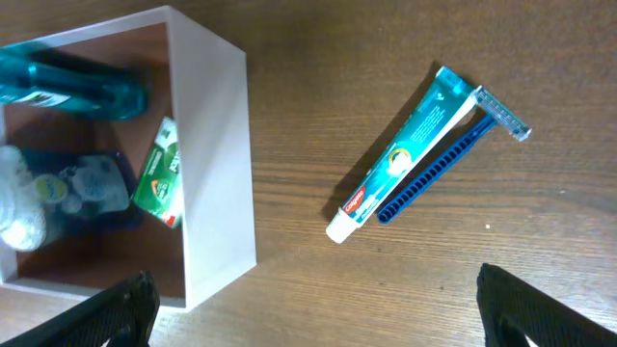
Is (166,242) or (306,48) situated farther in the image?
(166,242)

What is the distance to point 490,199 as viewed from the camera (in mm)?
221

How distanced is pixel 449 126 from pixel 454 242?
0.085 metres

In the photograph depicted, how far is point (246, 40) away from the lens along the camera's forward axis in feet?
0.913

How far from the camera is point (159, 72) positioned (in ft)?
1.009

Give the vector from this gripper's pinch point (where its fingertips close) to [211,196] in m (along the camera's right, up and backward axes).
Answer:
(-0.066, 0.018, -0.126)

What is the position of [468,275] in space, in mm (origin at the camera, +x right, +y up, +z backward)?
(119, -75, -228)

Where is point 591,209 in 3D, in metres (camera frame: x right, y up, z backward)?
(0.187, -0.024, -0.203)

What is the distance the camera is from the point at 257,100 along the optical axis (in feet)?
0.907

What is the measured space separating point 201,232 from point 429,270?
0.170m

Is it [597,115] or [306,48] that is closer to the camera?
[597,115]

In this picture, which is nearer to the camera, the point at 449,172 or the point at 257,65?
the point at 449,172

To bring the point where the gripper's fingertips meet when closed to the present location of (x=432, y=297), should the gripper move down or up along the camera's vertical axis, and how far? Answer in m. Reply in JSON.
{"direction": "down", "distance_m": 0.060}

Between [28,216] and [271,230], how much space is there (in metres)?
0.181

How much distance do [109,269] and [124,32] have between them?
0.695 feet

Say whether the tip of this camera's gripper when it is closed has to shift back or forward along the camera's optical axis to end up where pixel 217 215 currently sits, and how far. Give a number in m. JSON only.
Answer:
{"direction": "forward", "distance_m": 0.133}

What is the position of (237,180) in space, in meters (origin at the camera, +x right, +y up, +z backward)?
(-0.056, -0.007, -0.257)

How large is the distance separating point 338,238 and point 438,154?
97 mm

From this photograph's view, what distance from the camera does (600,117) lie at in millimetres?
200

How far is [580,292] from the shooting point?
0.206 meters

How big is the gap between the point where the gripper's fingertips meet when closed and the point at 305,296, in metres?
0.189

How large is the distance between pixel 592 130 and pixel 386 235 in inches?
5.97

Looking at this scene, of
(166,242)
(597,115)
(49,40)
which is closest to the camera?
(597,115)

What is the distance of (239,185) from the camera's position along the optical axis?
259mm

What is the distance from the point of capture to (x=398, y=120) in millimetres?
239

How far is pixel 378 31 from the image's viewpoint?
0.242 m

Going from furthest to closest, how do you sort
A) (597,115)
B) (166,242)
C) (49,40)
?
1. (166,242)
2. (49,40)
3. (597,115)
